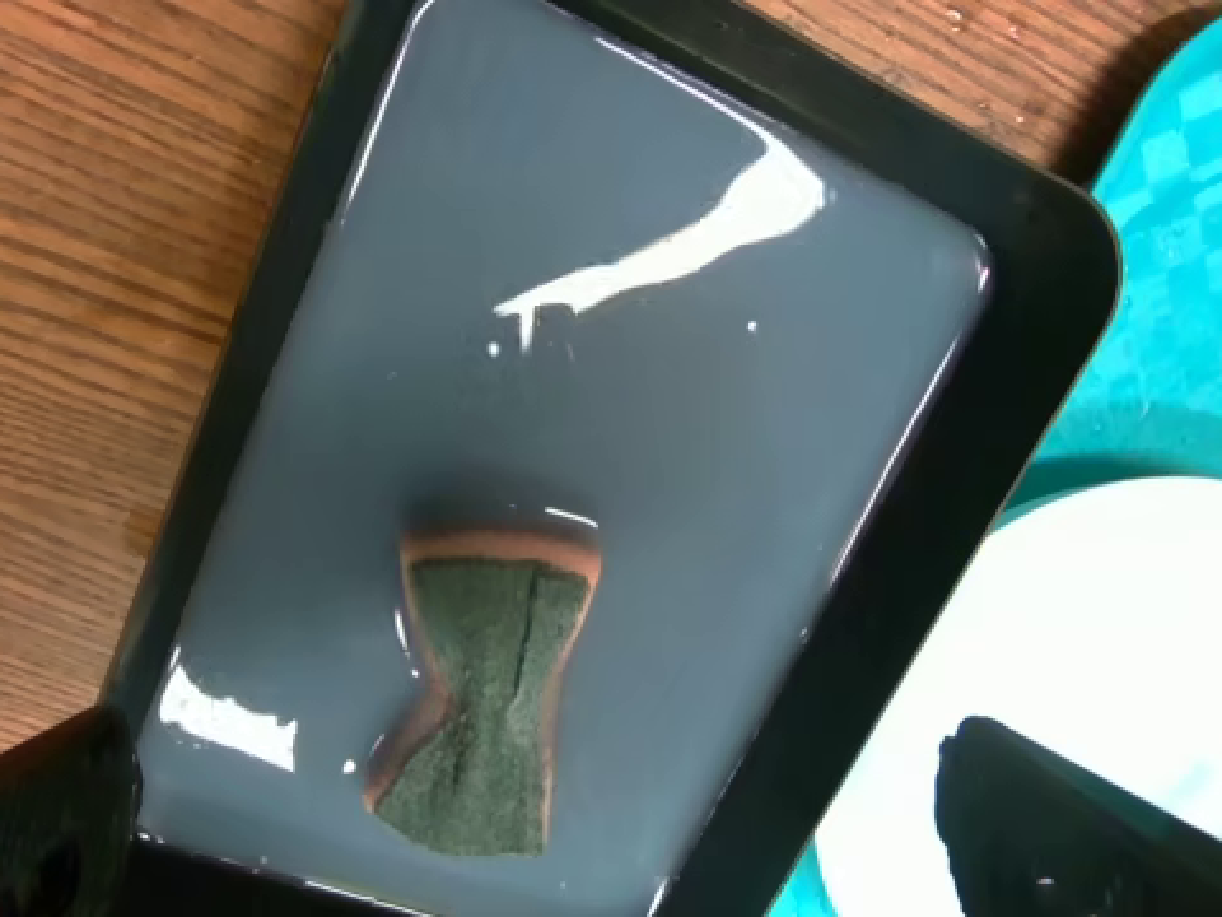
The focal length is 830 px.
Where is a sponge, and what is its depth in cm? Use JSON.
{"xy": [500, 584], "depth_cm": 20.8}
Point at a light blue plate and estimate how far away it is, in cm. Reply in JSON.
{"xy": [1213, 393], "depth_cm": 24.8}
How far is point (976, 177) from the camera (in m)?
0.20
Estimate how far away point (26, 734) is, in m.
0.23
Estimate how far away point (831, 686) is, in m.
0.23
